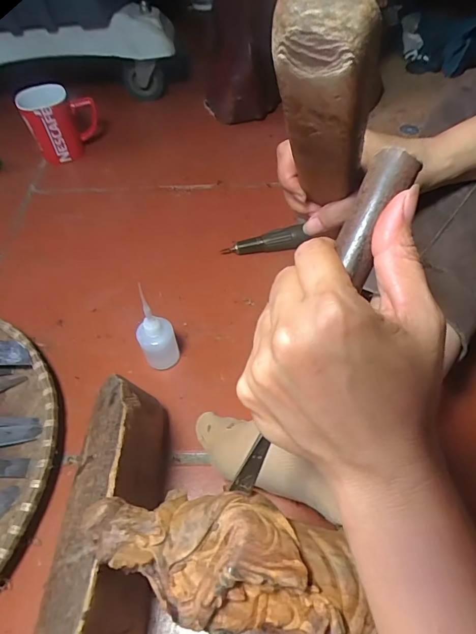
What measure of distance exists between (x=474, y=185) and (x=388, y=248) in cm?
22.1

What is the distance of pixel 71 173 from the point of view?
2.187ft

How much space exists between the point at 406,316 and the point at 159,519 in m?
0.155

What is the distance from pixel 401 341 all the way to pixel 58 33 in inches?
30.84

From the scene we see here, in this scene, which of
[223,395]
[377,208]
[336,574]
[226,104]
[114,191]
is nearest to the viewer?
[377,208]

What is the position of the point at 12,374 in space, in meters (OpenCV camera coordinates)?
(-0.239, 0.061, 0.430)

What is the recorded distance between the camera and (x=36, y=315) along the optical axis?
0.493 m

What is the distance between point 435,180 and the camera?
0.306 meters

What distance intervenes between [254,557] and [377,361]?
0.112 meters

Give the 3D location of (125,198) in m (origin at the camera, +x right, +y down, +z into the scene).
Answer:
(-0.175, -0.185, 0.634)

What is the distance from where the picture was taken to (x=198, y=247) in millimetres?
553

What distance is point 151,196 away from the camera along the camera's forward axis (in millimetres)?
625

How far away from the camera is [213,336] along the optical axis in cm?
46.3

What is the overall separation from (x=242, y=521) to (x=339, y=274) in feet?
0.422

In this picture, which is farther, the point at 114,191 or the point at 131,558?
the point at 114,191

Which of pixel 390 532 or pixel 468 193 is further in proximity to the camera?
pixel 468 193

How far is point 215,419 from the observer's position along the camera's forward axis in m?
0.379

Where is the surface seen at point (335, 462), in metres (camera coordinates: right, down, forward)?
(0.043, 0.064, 0.178)

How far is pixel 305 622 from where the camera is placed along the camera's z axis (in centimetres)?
20.8

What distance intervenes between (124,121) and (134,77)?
7.8 centimetres

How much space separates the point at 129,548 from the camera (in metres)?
0.210

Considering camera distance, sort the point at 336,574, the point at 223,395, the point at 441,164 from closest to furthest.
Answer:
the point at 336,574 < the point at 441,164 < the point at 223,395
